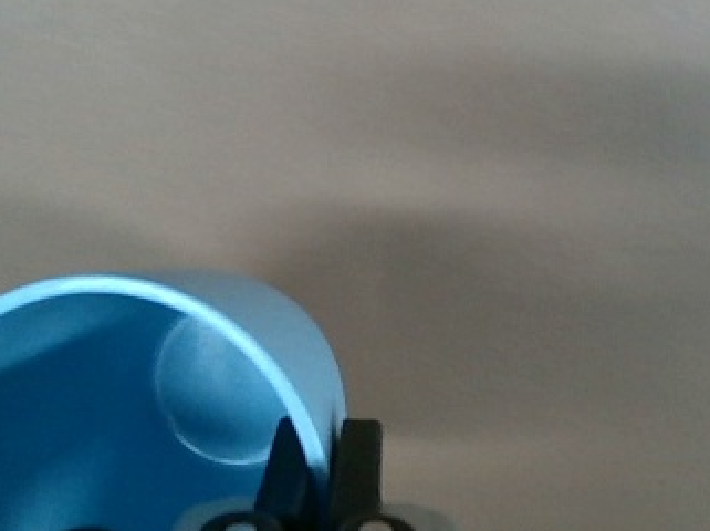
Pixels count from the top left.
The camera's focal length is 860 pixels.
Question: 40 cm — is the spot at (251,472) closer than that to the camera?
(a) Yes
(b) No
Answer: a

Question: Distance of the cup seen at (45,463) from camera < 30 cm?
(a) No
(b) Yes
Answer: b

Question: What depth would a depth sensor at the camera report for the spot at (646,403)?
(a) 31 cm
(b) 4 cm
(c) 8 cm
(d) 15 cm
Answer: a

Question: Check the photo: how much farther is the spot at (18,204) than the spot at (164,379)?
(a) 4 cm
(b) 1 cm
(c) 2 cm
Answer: a

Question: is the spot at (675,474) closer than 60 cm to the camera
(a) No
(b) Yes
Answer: b

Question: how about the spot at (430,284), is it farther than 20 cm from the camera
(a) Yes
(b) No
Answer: a

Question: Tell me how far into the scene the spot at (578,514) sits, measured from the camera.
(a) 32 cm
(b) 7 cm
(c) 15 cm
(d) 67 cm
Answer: a

